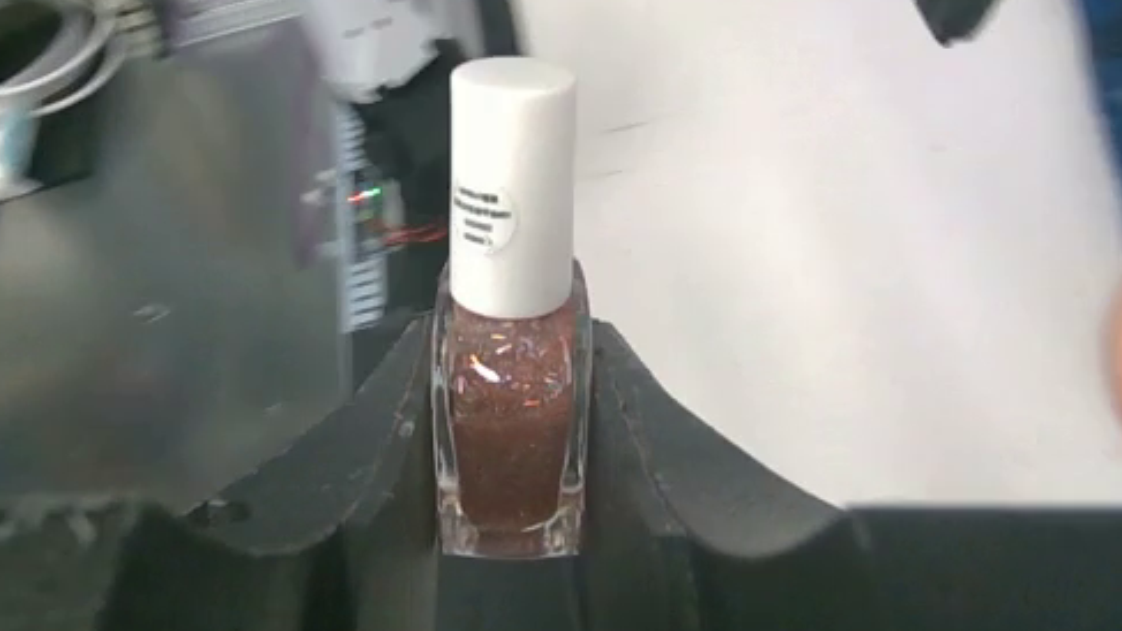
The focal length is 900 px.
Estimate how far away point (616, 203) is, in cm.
65.6
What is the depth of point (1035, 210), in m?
0.587
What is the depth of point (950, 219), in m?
0.596
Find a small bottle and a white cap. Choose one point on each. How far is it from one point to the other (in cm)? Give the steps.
Small bottle: at (512, 325), depth ≈ 10.7 cm
White cap: at (512, 107), depth ≈ 9.8 cm
Difference in the image plane ≈ 2.5 cm
Depth difference = 10.7 - 9.8 = 0.9 cm
Total distance = √(difference in the image plane² + depth difference²) = √(2.5² + 0.9²) = 2.7 cm
